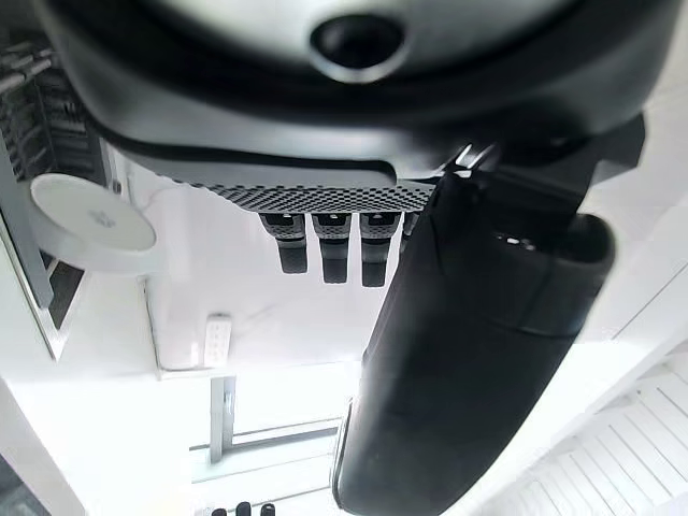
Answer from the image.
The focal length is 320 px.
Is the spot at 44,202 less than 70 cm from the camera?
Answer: yes
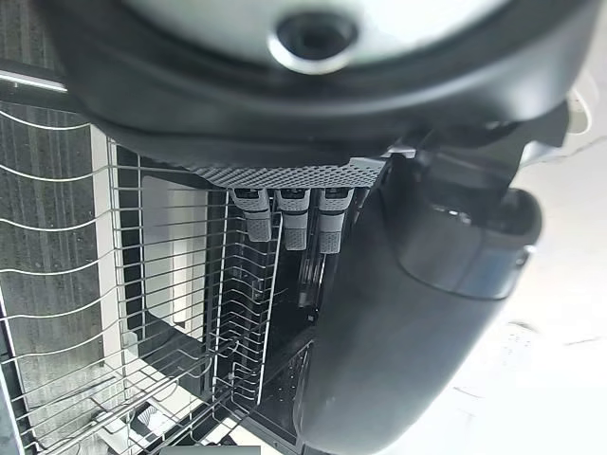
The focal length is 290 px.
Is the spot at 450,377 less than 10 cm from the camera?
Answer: yes
